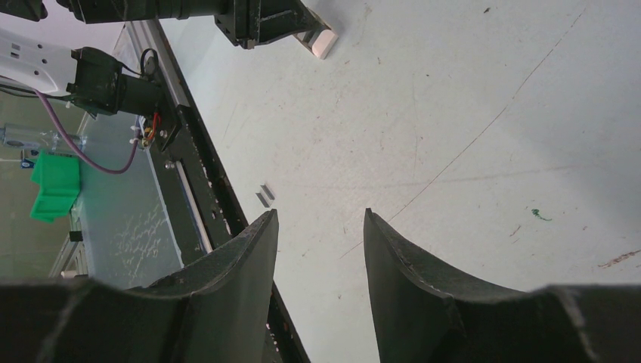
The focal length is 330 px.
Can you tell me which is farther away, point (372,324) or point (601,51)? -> Point (372,324).
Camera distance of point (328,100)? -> ~34.1 cm.
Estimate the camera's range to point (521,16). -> ~23.4 cm.
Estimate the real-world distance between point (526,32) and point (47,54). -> ~54.3 cm.
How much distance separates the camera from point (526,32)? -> ~23.1 cm.
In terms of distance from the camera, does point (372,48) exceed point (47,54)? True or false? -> False.
